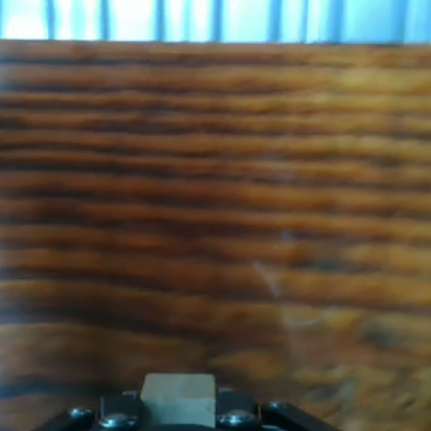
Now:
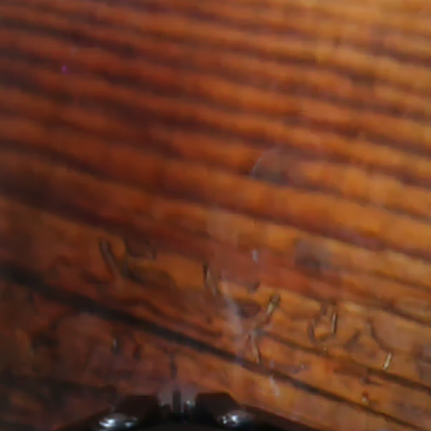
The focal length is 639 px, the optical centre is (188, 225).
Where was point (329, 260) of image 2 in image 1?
[393, 332]
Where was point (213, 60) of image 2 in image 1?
[245, 169]
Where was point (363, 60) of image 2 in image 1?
[386, 145]
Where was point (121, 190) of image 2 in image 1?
[182, 300]
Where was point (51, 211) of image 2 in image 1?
[122, 330]
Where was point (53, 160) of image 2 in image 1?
[115, 284]
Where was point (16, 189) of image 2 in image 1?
[87, 315]
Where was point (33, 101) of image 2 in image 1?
[88, 234]
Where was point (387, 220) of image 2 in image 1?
out of view
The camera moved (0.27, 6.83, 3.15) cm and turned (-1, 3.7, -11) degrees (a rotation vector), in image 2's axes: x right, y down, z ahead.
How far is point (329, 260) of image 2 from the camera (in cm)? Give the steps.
In image 1: (393, 332)
Lens distortion: small
With the camera's turn undone = (393, 332) rotated by (1, -3.7, 11) degrees = (326, 351)
Parallax in y = 351 − 260 = 91 px
Pixels from centre = 351 − 225 = 126 px
Depth = (focal length × move down − pixels from centre × move ahead) ÷ parallax = (639 × 6.83 − 126 × 3.15) ÷ 91 = (4364.37 − 396.9) ÷ 91 = 3967.47 ÷ 91 = 43.6 cm
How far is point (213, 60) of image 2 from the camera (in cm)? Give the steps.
In image 1: (245, 169)
Lens distortion: small
With the camera's turn undone = (245, 169) rotated by (1, -3.7, 11) degrees = (215, 166)
Parallax in y = 166 − 60 = 106 px
Pixels from centre = 166 − 225 = -59 px
Depth = (focal length × move down − pixels from centre × move ahead) ÷ parallax = (639 × 6.83 − (-59) × 3.15) ÷ 106 = (4364.37 − (-185.85)) ÷ 106 = 4550.22 ÷ 106 = 42.9 cm
